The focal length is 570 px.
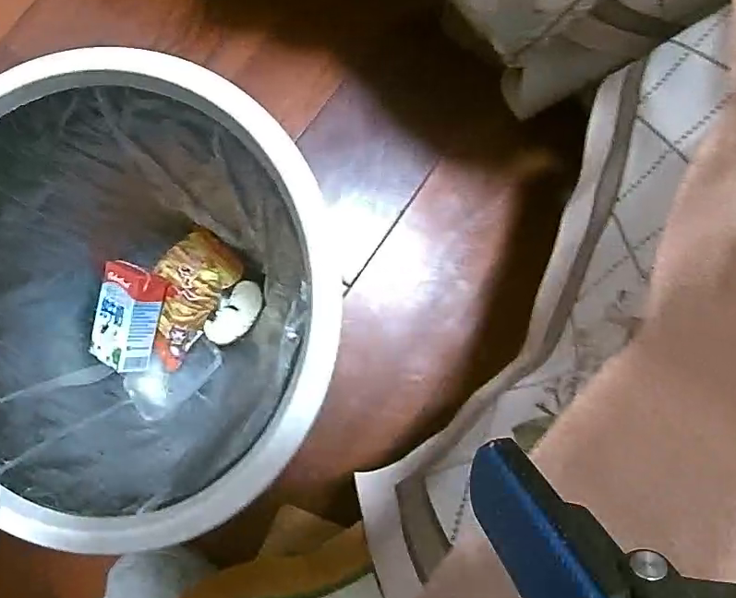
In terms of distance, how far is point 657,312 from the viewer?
20.4 centimetres

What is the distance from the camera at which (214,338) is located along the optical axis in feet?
1.50

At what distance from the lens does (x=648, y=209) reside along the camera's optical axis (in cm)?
27.8

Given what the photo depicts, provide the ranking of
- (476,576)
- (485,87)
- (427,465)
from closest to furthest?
1. (476,576)
2. (427,465)
3. (485,87)

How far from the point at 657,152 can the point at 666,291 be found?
12.7 cm

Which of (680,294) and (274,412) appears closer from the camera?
(680,294)

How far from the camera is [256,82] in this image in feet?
1.73

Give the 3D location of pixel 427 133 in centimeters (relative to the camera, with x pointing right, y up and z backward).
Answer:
(6.2, 15.9, -54.0)

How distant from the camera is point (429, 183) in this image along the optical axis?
1.759 ft

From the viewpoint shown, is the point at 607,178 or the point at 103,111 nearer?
the point at 103,111

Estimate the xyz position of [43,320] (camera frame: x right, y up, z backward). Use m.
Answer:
(-0.242, -0.018, -0.381)

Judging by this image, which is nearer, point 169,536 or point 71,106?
point 169,536

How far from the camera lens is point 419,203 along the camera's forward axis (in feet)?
1.75

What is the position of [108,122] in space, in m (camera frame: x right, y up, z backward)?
(-0.141, 0.099, -0.282)

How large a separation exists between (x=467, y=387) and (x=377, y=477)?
0.622 ft

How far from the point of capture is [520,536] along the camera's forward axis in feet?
0.30

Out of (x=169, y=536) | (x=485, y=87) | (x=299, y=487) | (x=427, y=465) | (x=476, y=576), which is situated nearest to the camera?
(x=476, y=576)

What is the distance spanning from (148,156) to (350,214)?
0.23 meters

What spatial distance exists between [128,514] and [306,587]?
108 millimetres

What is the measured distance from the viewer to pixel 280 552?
1.581 feet

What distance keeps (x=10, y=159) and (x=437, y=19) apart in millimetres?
451

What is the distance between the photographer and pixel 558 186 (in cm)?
55.0

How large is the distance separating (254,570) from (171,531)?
0.10m
